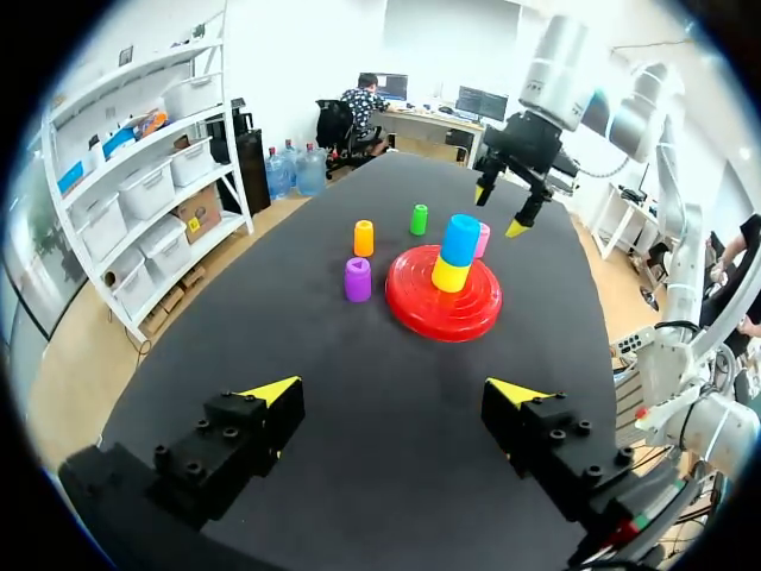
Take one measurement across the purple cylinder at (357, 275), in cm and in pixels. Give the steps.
True size ≈ 5.9 cm
Endpoints: (357, 257), (357, 301)
Apparent size = 301 - 257 = 44 px
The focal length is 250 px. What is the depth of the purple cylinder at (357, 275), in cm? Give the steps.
Distance = focal length · true size / apparent size = 250 · 5.9 / 44 = 33.5 cm
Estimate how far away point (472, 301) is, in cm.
32.7
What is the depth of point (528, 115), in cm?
24.2
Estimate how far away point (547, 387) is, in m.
0.266
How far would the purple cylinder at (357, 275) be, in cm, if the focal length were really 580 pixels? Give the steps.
Distance = focal length · true size / apparent size = 580 · 5.9 / 44 = 77.8 cm
